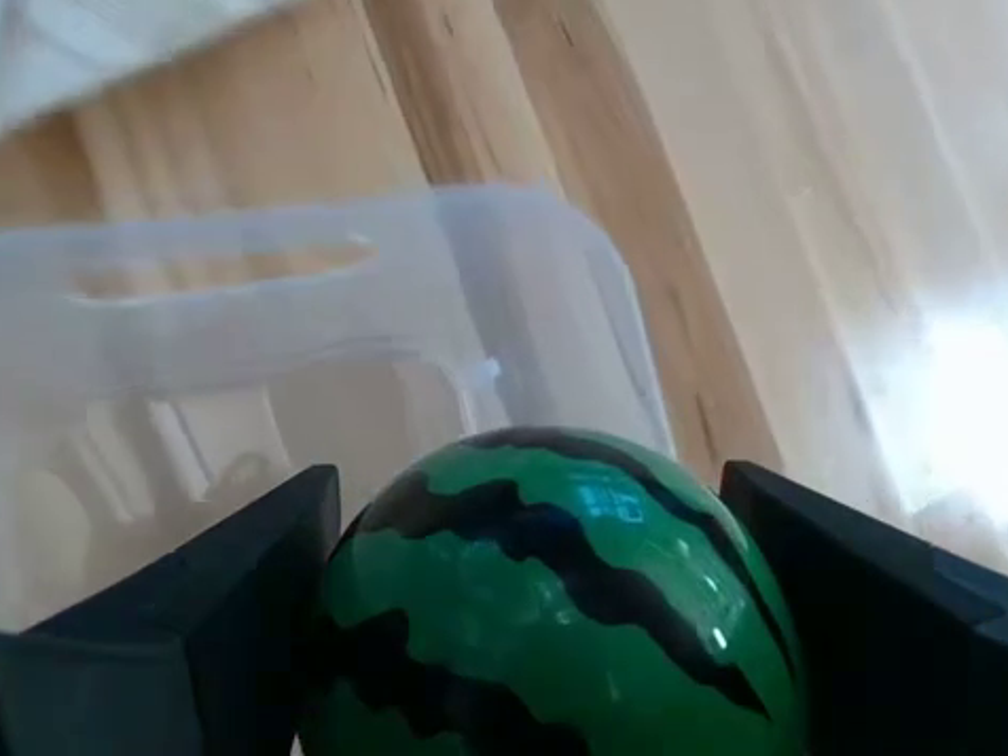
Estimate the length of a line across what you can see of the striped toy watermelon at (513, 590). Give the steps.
Physical size ≈ 5.3 cm
Edge pixels: (320, 590), (780, 590)
Size in pixels = 780 − 320 = 460 px
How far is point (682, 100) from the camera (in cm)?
24.5
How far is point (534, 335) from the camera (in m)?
0.21
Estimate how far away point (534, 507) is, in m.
0.07
